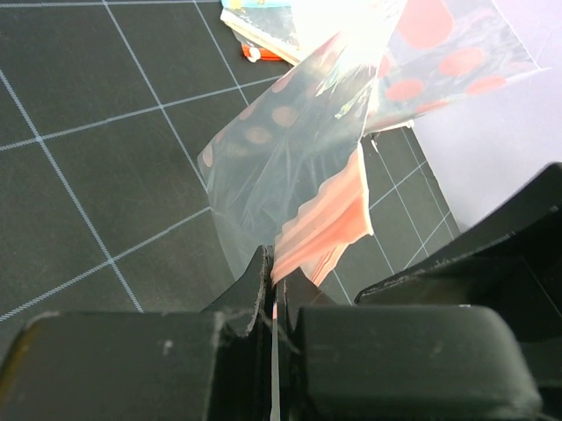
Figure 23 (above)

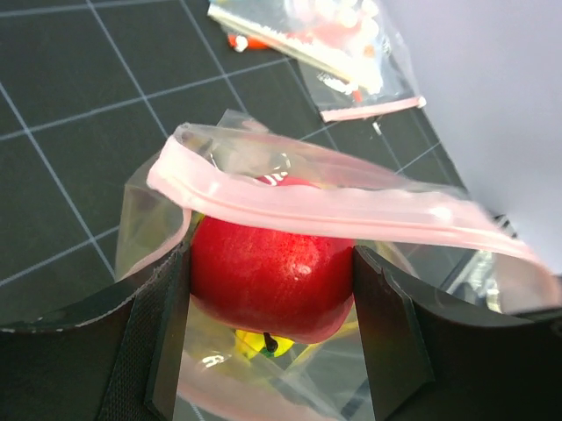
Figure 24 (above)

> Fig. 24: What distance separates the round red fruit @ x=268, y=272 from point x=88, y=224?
9.4 in
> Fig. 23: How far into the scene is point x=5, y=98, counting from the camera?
10.0 in
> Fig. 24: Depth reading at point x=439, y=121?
25.2 in
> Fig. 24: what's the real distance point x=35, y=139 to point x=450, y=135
25.0 in
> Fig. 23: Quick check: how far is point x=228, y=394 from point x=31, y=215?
10.6 in
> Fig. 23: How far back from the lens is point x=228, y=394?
1.6 in
